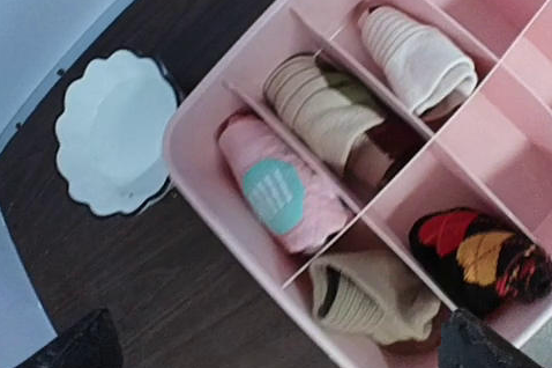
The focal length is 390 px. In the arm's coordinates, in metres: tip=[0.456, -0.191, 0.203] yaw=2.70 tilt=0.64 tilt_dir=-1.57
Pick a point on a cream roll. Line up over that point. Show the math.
Cream roll: pixel (422, 59)
Going straight down, the gripper lands at: (344, 263)
Error right in the picture ≈ 0.047 m
Error up in the picture ≈ 0.115 m
Picture right, in the arm's axes = (cos(yaw), sin(yaw)) = (cos(2.70), sin(2.70)) = (-0.904, 0.427)
Picture up, in the arm's axes = (-sin(yaw), cos(yaw)) = (-0.427, -0.904)
Move = error right · picture right + error up · picture up = 0.047 · (-0.904, 0.427) + 0.115 · (-0.427, -0.904) = (-0.092, -0.084) m
Target = tip + move = (0.456, -0.191) + (-0.092, -0.084) = (0.364, -0.275) m
Length of the move = √((-0.092)² + (-0.084)²) = 0.125 m
Lined up before moving (within 0.02 m)? 0.125 ≥ 0.02, so no
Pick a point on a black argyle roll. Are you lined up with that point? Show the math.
Black argyle roll: pixel (479, 256)
Going straight down, the gripper lands at: (344, 263)
Error right in the picture ≈ 0.076 m
Error up in the picture ≈ 0.001 m
Picture right, in the arm's axes = (cos(yaw), sin(yaw)) = (cos(2.70), sin(2.70)) = (-0.904, 0.427)
Picture up, in the arm's axes = (-sin(yaw), cos(yaw)) = (-0.427, -0.904)
Move = error right · picture right + error up · picture up = 0.076 · (-0.904, 0.427) + 0.001 · (-0.427, -0.904) = (-0.069, 0.032) m
Target = tip + move = (0.456, -0.191) + (-0.069, 0.032) = (0.387, -0.159) m
Length of the move = √((-0.069)² + 0.032²) = 0.076 m
Lined up (within 0.02 m)? 0.076 ≥ 0.02, so no
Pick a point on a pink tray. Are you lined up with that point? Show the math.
Pink tray: pixel (191, 152)
Going straight down, the gripper lands at: (344, 263)
Error right in the picture ≈ -0.099 m
Error up in the picture ≈ 0.065 m
Picture right, in the arm's axes = (cos(yaw), sin(yaw)) = (cos(2.70), sin(2.70)) = (-0.904, 0.427)
Picture up, in the arm's axes = (-sin(yaw), cos(yaw)) = (-0.427, -0.904)
Move = error right · picture right + error up · picture up = -0.099 · (-0.904, 0.427) + 0.065 · (-0.427, -0.904) = (0.062, -0.101) m
Target = tip + move = (0.456, -0.191) + (0.062, -0.101) = (0.518, -0.292) m
Length of the move = √(0.062² + (-0.101)²) = 0.119 m
Lined up (within 0.02 m)? 0.119 ≥ 0.02, so no
